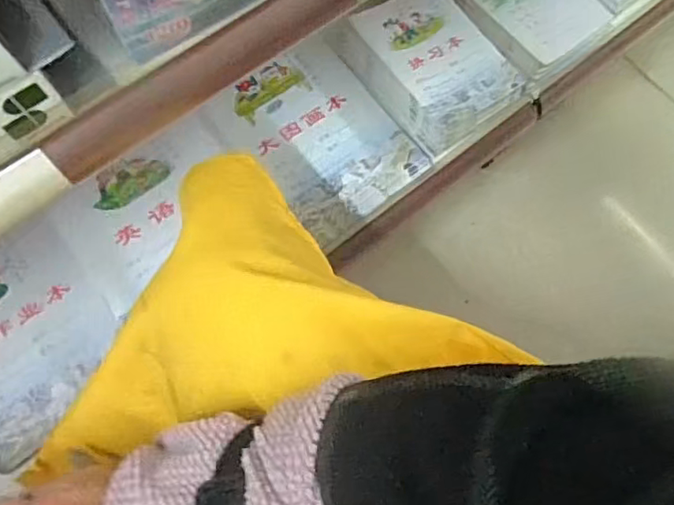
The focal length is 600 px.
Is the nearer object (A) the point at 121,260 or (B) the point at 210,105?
(A) the point at 121,260

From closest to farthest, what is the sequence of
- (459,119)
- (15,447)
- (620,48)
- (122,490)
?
1. (122,490)
2. (15,447)
3. (459,119)
4. (620,48)

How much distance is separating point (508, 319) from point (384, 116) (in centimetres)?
33.5

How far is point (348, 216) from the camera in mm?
690

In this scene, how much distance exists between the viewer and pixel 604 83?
3.353ft

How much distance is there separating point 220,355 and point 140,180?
33.2cm

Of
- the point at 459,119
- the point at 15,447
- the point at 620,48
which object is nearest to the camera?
the point at 15,447

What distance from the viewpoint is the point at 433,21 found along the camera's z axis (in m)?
0.743

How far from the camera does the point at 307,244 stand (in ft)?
1.599

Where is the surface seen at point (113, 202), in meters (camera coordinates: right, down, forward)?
(-0.238, -0.053, 0.669)

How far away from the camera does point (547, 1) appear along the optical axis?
2.515 ft

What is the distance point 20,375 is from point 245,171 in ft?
1.078

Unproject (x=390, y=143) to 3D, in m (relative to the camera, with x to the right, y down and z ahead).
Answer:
(0.065, -0.130, 0.721)

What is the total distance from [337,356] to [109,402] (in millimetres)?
197

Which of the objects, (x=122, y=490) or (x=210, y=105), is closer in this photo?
(x=122, y=490)

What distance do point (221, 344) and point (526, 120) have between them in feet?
1.803

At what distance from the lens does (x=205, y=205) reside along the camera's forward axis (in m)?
0.460

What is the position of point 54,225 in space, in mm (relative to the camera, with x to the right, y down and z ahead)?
(-297, -28, 666)

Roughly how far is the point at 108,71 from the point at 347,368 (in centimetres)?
25.0

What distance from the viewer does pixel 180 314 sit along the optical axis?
1.374 feet

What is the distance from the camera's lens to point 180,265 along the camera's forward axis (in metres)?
0.429

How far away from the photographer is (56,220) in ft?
2.185

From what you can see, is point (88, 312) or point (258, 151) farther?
point (258, 151)
